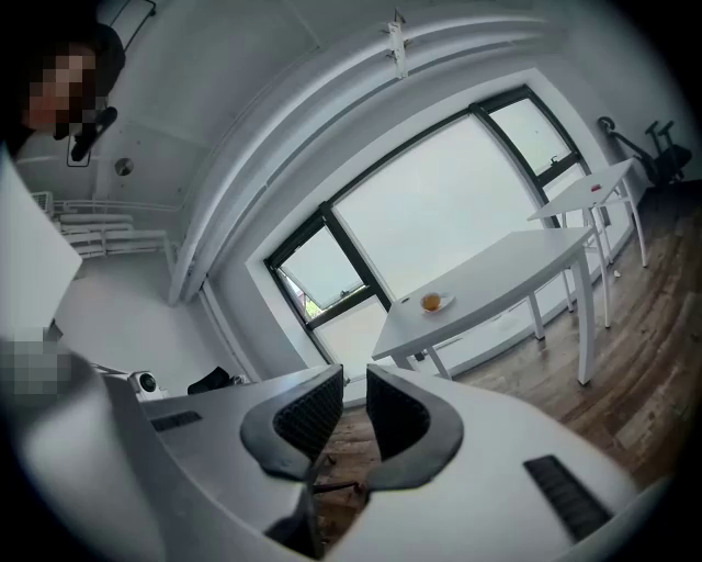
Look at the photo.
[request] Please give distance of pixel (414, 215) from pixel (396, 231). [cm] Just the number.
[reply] 19.5
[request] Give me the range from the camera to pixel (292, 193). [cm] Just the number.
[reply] 119.3
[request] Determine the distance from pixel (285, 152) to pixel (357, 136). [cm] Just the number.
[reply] 51.2
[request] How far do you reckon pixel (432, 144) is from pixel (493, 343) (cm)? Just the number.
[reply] 168.5
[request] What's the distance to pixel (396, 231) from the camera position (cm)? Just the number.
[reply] 134.7
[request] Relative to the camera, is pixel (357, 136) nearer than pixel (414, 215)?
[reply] Yes.
